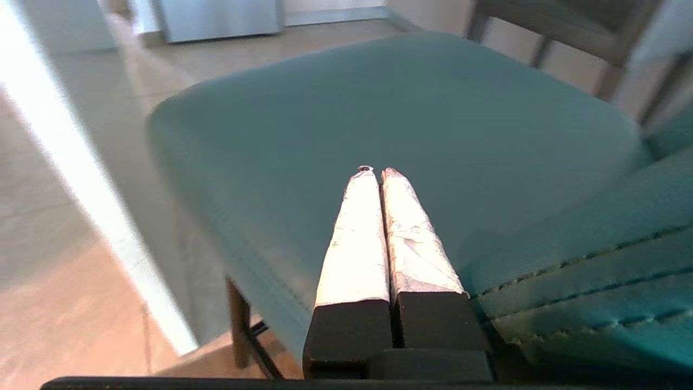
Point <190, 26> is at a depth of 73.5 inches.
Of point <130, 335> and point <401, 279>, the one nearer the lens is point <401, 279>.
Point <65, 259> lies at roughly 36.0 inches from the camera.
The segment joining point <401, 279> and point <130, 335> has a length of 35.6 inches.
